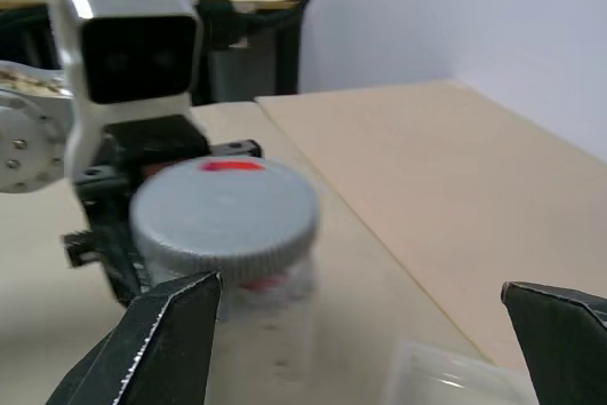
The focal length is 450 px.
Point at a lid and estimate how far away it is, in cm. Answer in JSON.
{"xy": [238, 216], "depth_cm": 11.7}
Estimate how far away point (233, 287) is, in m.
0.113
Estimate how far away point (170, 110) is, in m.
0.188
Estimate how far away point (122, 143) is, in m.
0.169
